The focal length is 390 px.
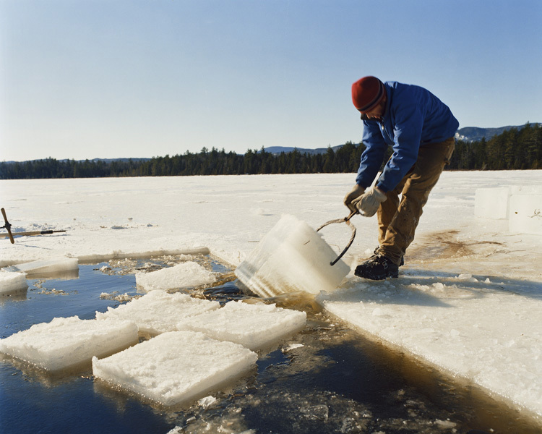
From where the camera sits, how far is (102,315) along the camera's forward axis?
2.53 meters

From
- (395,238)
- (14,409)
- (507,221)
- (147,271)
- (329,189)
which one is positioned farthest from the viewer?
(329,189)

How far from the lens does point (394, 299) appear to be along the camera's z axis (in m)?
2.75

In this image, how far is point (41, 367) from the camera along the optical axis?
6.61 feet

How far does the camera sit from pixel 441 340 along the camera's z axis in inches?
81.5

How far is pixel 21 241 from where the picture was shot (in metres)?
5.96

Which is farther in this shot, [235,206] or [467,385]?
[235,206]

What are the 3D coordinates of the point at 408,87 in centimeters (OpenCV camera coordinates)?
(104, -97, 294)

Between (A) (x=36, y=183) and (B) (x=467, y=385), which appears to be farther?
(A) (x=36, y=183)

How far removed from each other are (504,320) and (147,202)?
12.7 meters

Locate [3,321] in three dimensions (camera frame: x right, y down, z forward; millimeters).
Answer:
(-1836, 716, 2668)

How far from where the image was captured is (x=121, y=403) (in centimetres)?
166

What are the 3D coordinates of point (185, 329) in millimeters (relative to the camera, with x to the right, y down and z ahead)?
(-519, 681, 2357)

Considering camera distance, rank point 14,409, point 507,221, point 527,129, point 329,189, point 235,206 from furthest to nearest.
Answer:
1. point 527,129
2. point 329,189
3. point 235,206
4. point 507,221
5. point 14,409

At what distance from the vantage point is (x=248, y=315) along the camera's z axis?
8.21 ft

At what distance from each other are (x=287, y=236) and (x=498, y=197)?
6.13m

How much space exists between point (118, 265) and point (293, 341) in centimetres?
273

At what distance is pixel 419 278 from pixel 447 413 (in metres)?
1.83

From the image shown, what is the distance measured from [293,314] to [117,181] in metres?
38.7

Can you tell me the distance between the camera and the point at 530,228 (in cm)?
555

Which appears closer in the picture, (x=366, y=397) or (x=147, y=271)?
(x=366, y=397)

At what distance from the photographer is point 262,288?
124 inches

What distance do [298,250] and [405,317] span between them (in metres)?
0.84
